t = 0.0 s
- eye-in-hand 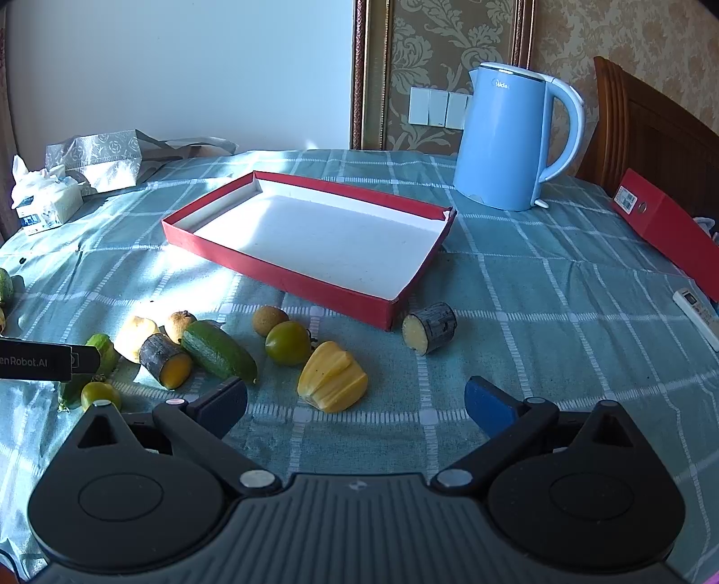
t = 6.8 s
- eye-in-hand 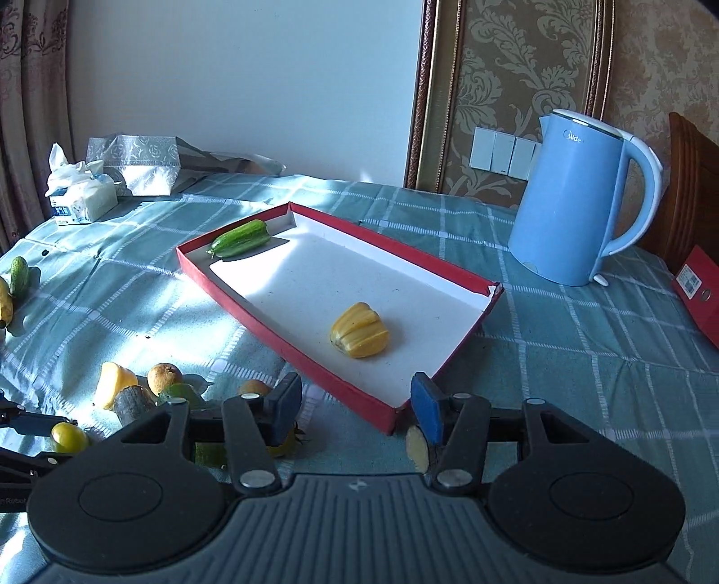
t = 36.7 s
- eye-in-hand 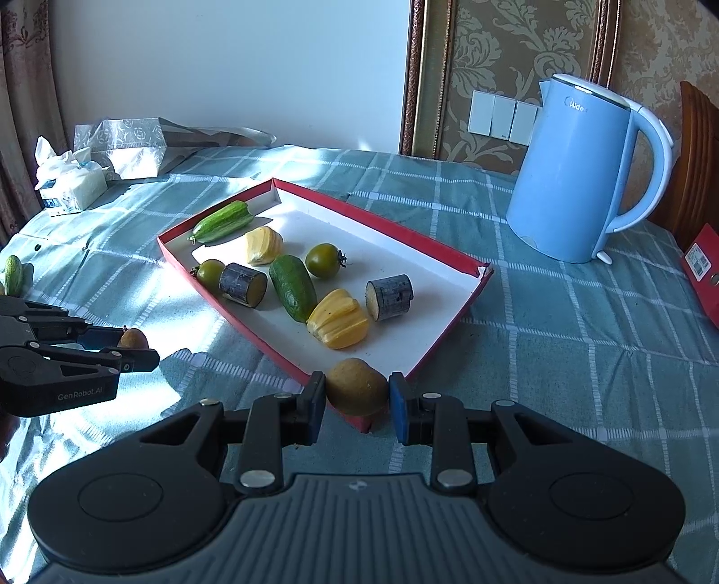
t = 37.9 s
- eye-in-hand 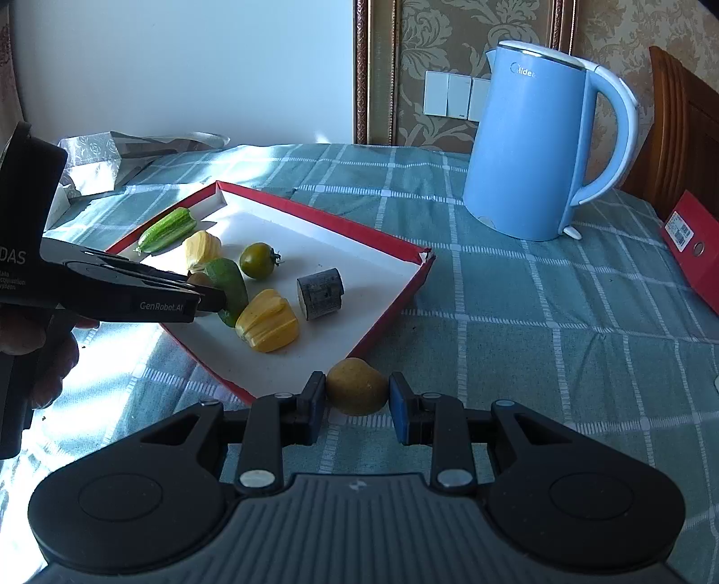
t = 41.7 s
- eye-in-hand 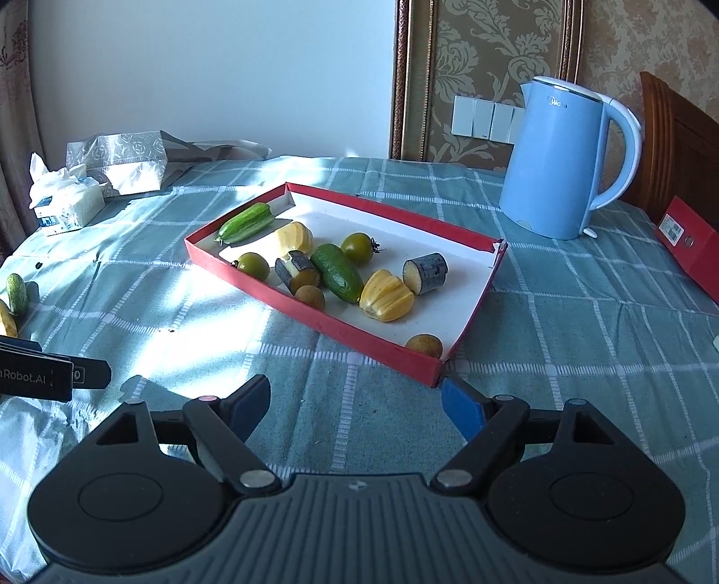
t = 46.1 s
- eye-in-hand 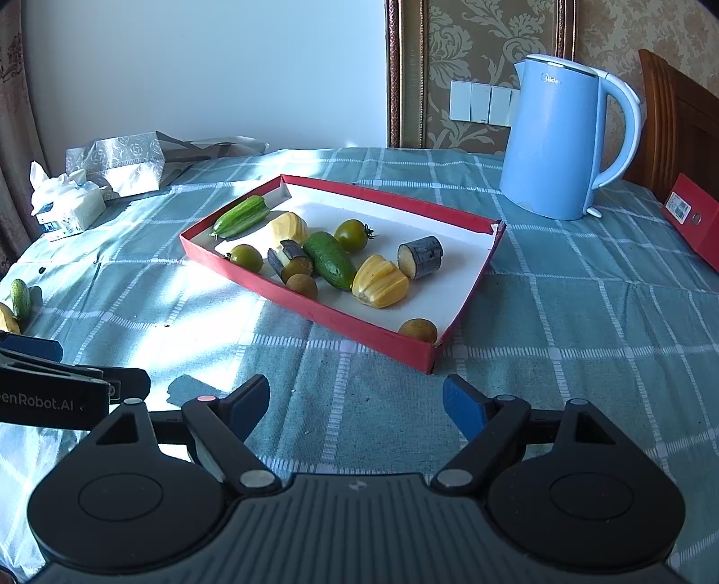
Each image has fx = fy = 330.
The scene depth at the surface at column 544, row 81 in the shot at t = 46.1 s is 13.1 inches.
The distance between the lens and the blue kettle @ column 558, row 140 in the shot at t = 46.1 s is 14.5 inches.
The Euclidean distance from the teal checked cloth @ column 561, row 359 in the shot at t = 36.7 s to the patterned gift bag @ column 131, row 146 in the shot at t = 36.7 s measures 30.0 inches.
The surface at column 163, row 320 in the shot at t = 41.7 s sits 11.8 inches from the camera.
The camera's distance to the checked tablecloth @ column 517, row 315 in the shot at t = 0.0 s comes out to 12.3 inches.
